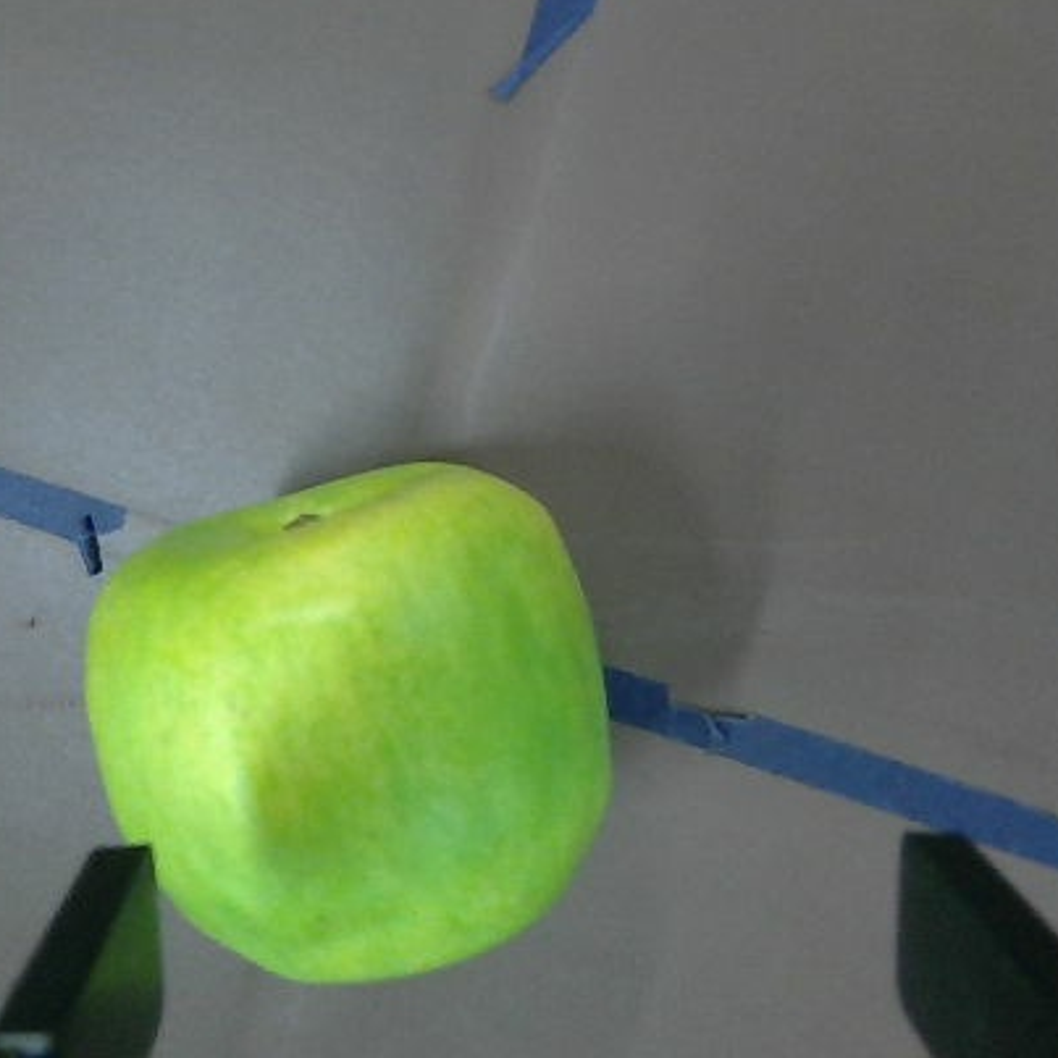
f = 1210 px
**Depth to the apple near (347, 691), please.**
155 mm.

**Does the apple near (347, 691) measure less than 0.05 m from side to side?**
No.

